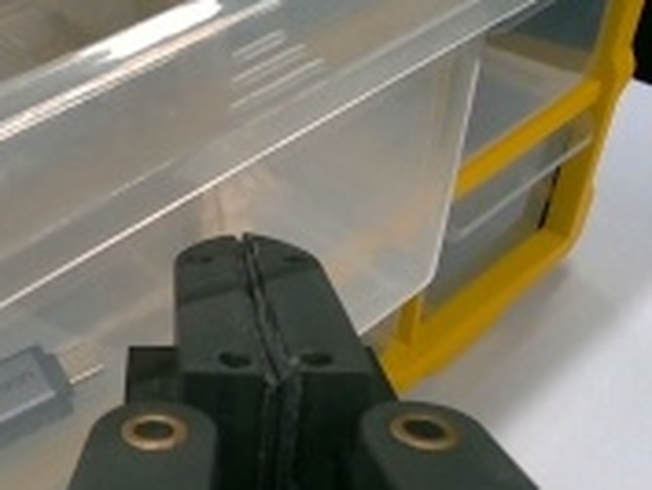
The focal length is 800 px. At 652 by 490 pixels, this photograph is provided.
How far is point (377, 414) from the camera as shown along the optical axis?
3.10 inches

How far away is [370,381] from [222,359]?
0.050ft

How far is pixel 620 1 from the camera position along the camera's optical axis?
0.384 metres

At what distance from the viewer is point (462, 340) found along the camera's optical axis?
42.4cm

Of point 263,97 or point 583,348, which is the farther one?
point 583,348

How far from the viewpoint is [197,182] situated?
0.255 feet

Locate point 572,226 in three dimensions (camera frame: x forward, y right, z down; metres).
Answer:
(0.464, 0.128, -0.010)

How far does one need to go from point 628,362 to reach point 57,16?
0.368m

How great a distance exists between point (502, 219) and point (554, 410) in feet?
0.315

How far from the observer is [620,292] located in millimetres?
475

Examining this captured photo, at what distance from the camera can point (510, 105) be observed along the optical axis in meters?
0.363

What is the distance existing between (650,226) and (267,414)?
47.8 cm

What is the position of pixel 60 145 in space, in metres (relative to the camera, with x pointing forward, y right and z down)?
(0.067, -0.023, -0.009)

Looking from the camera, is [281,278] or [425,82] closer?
[281,278]

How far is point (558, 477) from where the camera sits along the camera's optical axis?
15.15 inches

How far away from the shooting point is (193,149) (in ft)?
0.257

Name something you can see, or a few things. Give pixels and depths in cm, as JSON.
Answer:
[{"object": "drawer", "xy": [112, 130], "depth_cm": 7.1}]

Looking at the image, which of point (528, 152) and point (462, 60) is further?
point (528, 152)
